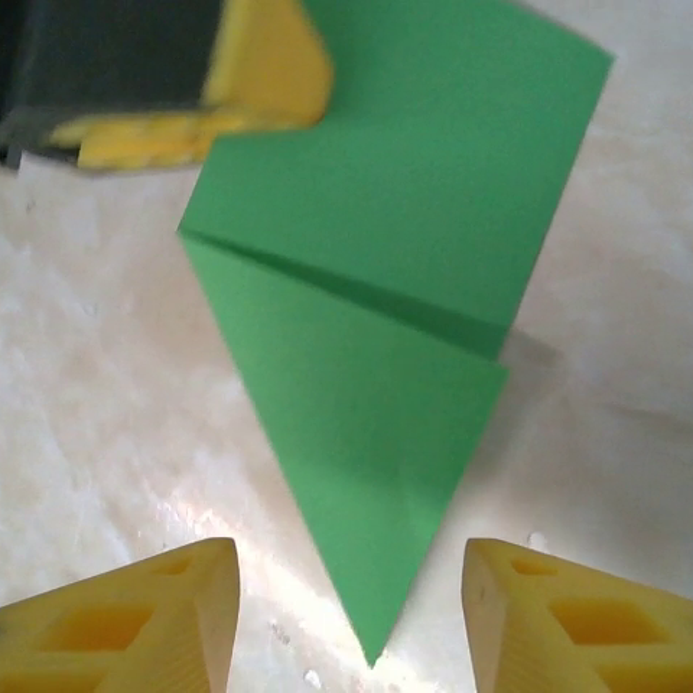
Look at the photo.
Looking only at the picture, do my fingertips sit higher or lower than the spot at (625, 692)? higher
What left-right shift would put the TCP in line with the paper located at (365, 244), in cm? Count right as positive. +0.5
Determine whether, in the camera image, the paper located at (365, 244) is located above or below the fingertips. above
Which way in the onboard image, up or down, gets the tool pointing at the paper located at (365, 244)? up
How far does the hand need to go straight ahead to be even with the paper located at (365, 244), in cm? 8.9
